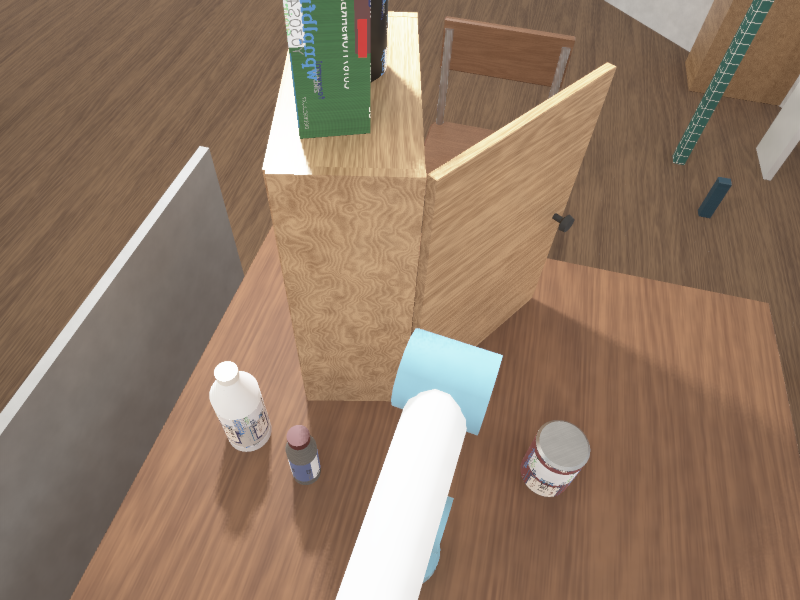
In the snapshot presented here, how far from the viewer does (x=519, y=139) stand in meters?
0.62

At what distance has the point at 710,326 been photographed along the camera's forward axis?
104.0 cm

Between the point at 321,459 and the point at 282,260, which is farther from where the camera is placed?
the point at 321,459

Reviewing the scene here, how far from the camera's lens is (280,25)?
3444 millimetres

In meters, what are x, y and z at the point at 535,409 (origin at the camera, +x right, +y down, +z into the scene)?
(0.220, 0.178, 0.922)

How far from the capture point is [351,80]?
0.54 metres

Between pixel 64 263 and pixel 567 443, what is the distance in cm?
216.6

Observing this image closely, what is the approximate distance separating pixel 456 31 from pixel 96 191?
1.70 m

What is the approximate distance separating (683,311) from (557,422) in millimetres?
437

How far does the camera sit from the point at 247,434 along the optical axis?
2.673ft

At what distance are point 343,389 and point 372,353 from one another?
0.380 feet

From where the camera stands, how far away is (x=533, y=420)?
2.986 ft

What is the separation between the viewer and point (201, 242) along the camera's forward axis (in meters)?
1.18

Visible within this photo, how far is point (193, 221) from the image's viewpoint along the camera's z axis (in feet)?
3.71

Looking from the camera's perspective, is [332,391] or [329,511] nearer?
[329,511]

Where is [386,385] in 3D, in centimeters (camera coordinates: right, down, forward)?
(-2.1, 13.3, 87.9)
